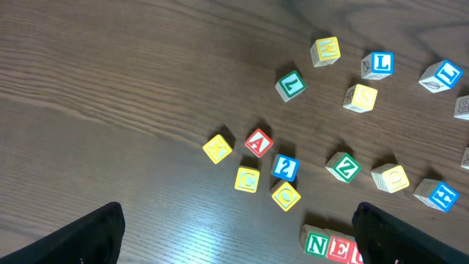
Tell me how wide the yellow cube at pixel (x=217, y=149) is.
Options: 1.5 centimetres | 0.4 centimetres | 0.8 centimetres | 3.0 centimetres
3.0 centimetres
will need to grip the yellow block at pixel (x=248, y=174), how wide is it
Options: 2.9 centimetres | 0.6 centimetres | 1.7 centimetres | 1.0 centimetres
2.9 centimetres
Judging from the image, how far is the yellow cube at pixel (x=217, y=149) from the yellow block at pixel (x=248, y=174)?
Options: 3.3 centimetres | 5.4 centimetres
5.4 centimetres
